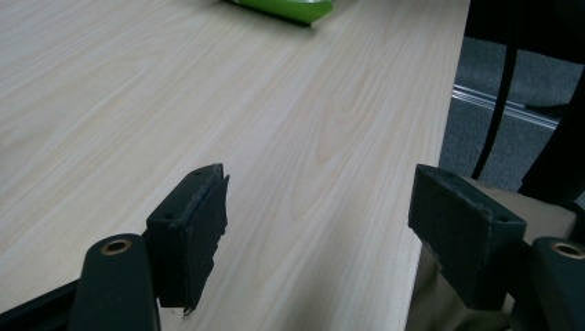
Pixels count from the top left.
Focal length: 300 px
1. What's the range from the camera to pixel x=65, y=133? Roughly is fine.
19 centimetres
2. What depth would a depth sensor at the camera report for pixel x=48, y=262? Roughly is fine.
15 centimetres
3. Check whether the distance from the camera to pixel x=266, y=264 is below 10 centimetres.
No
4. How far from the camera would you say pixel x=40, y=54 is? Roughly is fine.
24 centimetres
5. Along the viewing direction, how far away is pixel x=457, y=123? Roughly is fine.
110 centimetres
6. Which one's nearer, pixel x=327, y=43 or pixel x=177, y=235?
Pixel x=177, y=235
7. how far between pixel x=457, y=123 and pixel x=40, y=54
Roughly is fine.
118 centimetres
